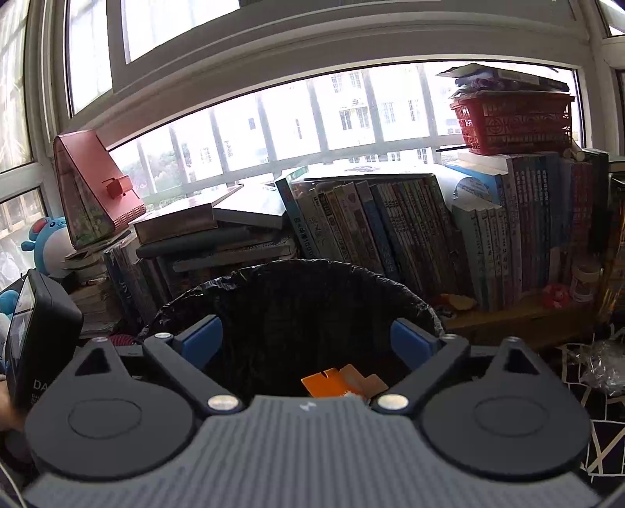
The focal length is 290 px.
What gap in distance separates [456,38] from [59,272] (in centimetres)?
90.0

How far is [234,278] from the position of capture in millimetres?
315

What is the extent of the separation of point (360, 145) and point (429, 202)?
0.845 feet

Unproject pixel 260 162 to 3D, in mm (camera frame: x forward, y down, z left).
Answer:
(628, -199, 110)

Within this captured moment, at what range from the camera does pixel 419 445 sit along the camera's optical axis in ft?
0.14

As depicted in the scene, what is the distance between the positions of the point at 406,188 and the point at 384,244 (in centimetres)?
8.7

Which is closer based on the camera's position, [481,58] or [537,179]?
[537,179]

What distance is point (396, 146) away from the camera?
568mm

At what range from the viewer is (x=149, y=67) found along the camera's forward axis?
1.415ft

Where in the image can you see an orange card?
[324,385]

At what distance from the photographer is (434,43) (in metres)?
0.38

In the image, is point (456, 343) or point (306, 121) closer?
point (456, 343)

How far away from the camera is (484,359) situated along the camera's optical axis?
7.4 centimetres

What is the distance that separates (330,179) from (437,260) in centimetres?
20.1

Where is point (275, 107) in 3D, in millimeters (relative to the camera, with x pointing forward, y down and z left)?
(573, -310, 75)

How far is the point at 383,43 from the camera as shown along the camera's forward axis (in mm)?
396

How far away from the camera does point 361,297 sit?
0.30m

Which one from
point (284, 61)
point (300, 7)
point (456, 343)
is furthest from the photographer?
point (284, 61)
